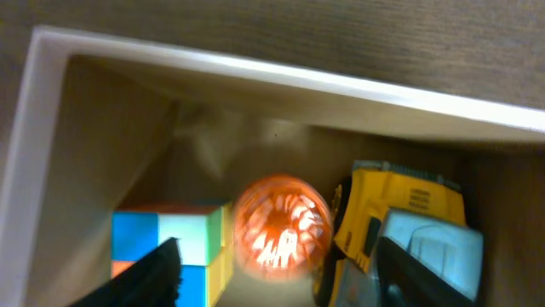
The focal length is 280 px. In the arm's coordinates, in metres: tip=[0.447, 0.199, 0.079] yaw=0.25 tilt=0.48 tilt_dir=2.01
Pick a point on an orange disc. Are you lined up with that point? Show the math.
Orange disc: at (283, 217)
Where the gripper would land: (279, 223)
Error right in the image ≈ 0.002 m
Error up in the image ≈ 0.003 m
Image right, in the arm's axes = (cos(yaw), sin(yaw)) = (cos(0.25), sin(0.25)) = (0.969, 0.247)
Image up, in the arm's axes = (-sin(yaw), cos(yaw)) = (-0.247, 0.969)
Move = error right × image right + error up × image up = 0.002 × (0.969, 0.247) + 0.003 × (-0.247, 0.969) = (0.001, 0.003) m
New position = tip + move = (0.447, 0.199) + (0.001, 0.003) = (0.448, 0.202) m
Length of the move = √(0.001² + 0.003²) = 0.003 m
Lined up (within 0.02 m)? 0.003 < 0.02, so yes
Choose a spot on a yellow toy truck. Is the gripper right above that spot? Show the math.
Yellow toy truck: at (387, 188)
Where the gripper would land: (279, 223)
Error right in the image ≈ 0.051 m
Error up in the image ≈ 0.021 m
Image right, in the arm's axes = (cos(yaw), sin(yaw)) = (cos(0.25), sin(0.25)) = (0.969, 0.247)
Image up, in the arm's axes = (-sin(yaw), cos(yaw)) = (-0.247, 0.969)
Move = error right × image right + error up × image up = 0.051 × (0.969, 0.247) + 0.021 × (-0.247, 0.969) = (0.044, 0.033) m
New position = tip + move = (0.447, 0.199) + (0.044, 0.033) = (0.491, 0.232) m
Length of the move = √(0.044² + 0.033²) = 0.055 m
Lined up (within 0.02 m)? 0.055 ≥ 0.02, so no
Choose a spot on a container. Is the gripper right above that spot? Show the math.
Container: at (156, 123)
Where the gripper would land: (279, 223)
Error right in the image ≈ -0.078 m
Error up in the image ≈ 0.056 m
Image right, in the arm's axes = (cos(yaw), sin(yaw)) = (cos(0.25), sin(0.25)) = (0.969, 0.247)
Image up, in the arm's axes = (-sin(yaw), cos(yaw)) = (-0.247, 0.969)
Move = error right × image right + error up × image up = -0.078 × (0.969, 0.247) + 0.056 × (-0.247, 0.969) = (-0.089, 0.035) m
New position = tip + move = (0.447, 0.199) + (-0.089, 0.035) = (0.358, 0.234) m
Length of the move = √((-0.089)² + 0.035²) = 0.096 m
Lined up (within 0.02 m)? 0.096 ≥ 0.02, so no
